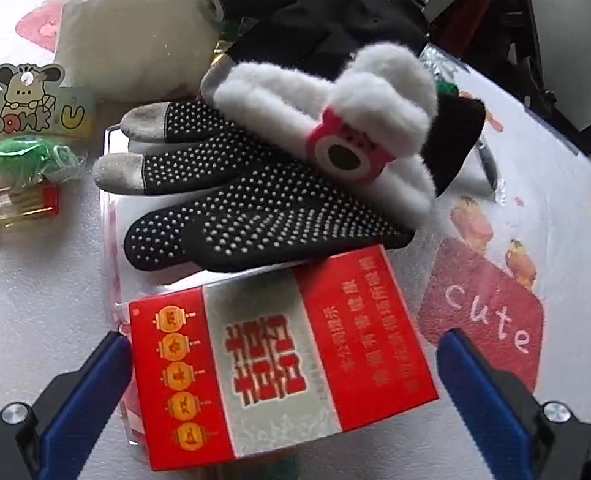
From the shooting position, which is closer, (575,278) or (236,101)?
(236,101)

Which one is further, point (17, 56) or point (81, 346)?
point (17, 56)

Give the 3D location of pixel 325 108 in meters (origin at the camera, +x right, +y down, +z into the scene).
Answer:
(0.011, -0.048, 0.132)

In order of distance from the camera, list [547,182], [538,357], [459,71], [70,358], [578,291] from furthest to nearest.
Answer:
1. [459,71]
2. [547,182]
3. [578,291]
4. [538,357]
5. [70,358]

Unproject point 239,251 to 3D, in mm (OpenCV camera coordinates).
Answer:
(-15, 3, 103)

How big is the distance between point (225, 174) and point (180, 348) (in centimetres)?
7.1

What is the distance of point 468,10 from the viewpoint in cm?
67.1

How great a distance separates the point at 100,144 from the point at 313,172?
0.407 ft

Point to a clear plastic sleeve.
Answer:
[116,228]

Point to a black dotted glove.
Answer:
(237, 198)

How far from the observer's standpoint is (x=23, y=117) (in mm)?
152

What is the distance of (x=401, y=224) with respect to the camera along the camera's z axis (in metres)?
0.166

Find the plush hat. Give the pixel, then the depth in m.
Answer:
[348,131], 0.133 m

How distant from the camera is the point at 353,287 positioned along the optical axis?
117 millimetres

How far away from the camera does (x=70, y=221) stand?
6.19 inches

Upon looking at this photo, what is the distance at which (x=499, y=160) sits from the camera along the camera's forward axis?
0.294 meters

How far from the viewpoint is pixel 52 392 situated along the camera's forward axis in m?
0.073

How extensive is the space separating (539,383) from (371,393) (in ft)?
0.502

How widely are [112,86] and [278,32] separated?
9.7 centimetres

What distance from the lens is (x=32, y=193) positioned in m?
0.149
